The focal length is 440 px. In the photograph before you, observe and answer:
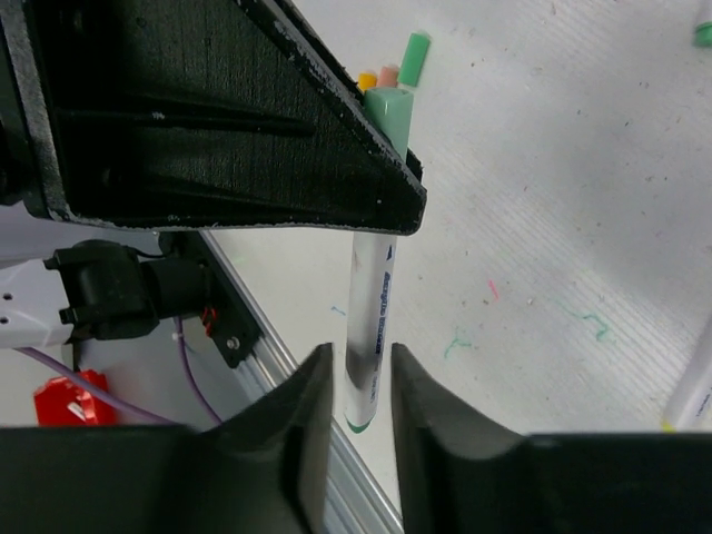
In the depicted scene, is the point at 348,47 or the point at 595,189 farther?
the point at 348,47

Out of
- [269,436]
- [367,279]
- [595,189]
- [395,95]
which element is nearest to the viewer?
[269,436]

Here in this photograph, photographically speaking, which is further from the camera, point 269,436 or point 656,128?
point 656,128

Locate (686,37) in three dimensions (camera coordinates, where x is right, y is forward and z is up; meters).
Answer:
(0.144, 0.193, 0.106)

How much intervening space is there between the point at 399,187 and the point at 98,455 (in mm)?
84

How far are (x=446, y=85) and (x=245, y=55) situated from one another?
21.4cm

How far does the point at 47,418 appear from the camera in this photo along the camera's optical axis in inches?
29.56

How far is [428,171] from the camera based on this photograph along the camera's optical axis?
0.290m

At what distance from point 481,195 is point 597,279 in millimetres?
82

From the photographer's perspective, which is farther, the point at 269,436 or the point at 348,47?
the point at 348,47

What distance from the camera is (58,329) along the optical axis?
34.6 centimetres

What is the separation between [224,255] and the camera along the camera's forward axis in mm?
467

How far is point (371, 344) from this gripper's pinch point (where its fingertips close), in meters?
0.012

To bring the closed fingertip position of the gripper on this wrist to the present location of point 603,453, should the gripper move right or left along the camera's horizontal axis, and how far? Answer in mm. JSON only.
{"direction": "right", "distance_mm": 20}

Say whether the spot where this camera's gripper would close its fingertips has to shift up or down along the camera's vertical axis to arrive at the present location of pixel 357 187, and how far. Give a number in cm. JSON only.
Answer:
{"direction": "up", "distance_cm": 3.8}

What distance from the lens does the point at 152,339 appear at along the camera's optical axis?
60.6cm

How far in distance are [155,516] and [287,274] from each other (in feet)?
1.239

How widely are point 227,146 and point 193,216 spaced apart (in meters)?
0.018

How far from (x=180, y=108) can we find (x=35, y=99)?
0.95 inches

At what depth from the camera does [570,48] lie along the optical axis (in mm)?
224

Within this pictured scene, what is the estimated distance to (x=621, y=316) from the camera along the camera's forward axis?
0.228 metres

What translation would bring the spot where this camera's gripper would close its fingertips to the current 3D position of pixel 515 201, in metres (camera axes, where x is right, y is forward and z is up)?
(0.090, 0.106, 0.060)

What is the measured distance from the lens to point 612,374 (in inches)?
9.24

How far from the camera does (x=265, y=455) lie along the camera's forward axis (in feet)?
0.141

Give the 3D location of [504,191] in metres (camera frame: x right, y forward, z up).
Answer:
(0.083, 0.259, 0.049)

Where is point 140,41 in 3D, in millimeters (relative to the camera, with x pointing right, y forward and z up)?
(-43, 83, 45)

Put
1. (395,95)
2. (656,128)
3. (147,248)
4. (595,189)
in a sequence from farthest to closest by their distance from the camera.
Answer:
(147,248)
(595,189)
(656,128)
(395,95)
